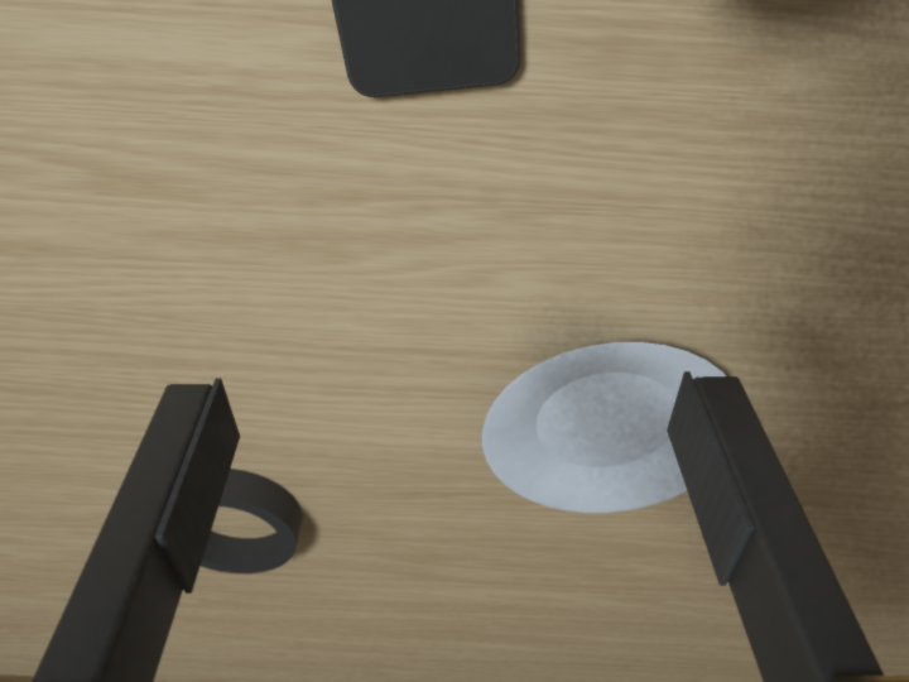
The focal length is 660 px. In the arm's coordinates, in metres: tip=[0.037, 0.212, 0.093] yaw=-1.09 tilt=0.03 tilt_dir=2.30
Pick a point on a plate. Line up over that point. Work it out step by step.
Plate: at (592, 427)
Going straight down, the gripper lands at: (463, 62)
Error right in the picture: about 0.082 m
Error up in the picture: about -0.224 m
Picture right, in the arm's axes = (cos(yaw), sin(yaw)) = (cos(-1.09), sin(-1.09)) = (0.462, -0.887)
Picture up, in the arm's axes = (-sin(yaw), cos(yaw)) = (0.887, 0.462)
Move = error right * picture right + error up * picture up = 0.082 * (0.462, -0.887) + (-0.224) * (0.887, 0.462) = (-0.161, -0.176) m
New position = tip + move = (0.037, 0.212) + (-0.161, -0.176) = (-0.124, 0.036) m
Distance to move = sqrt((-0.161)^2 + (-0.176)^2) = 0.239 m
Lined up before moving (within 0.02 m)? 0.239 >= 0.02, so no
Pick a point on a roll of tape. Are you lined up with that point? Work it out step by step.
Roll of tape: at (267, 507)
Going straight down, the gripper lands at: (463, 62)
Error right in the picture: about -0.133 m
Error up in the picture: about -0.288 m
Picture right, in the arm's axes = (cos(yaw), sin(yaw)) = (cos(-1.09), sin(-1.09)) = (0.462, -0.887)
Picture up, in the arm's axes = (-sin(yaw), cos(yaw)) = (0.887, 0.462)
Move = error right * picture right + error up * picture up = -0.133 * (0.462, -0.887) + (-0.288) * (0.887, 0.462) = (-0.317, -0.015) m
New position = tip + move = (0.037, 0.212) + (-0.317, -0.015) = (-0.280, 0.197) m
Distance to move = sqrt((-0.317)^2 + (-0.015)^2) = 0.317 m
Lined up (within 0.02 m)? 0.317 >= 0.02, so no
